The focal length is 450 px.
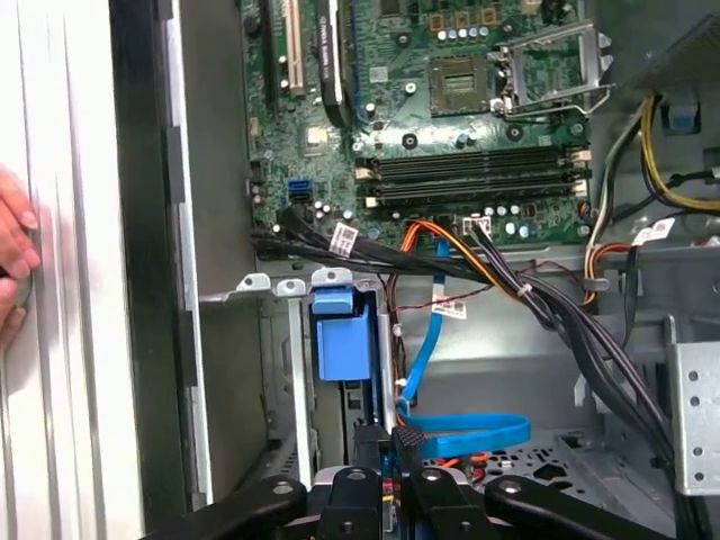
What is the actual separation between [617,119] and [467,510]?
1.064ft

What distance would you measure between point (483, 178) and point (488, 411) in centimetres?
17.5

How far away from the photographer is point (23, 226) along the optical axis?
0.363 metres

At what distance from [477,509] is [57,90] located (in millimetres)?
442

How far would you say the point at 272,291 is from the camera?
0.193m

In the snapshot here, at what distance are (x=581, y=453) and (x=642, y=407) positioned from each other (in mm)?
115

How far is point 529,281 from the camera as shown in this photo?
0.272 m

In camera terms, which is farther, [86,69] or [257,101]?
[86,69]

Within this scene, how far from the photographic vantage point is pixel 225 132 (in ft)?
0.921

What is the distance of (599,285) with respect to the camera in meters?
0.286

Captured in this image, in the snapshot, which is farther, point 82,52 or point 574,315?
point 82,52

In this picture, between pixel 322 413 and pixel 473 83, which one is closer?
pixel 322 413

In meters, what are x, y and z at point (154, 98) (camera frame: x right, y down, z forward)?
(-0.082, -0.071, 0.179)

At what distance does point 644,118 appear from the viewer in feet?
0.971

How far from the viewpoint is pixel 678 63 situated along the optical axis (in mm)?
249

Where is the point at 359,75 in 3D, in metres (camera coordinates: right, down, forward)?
(0.002, -0.147, 0.328)

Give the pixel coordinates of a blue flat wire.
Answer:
(462,428)

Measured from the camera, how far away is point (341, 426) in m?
0.195
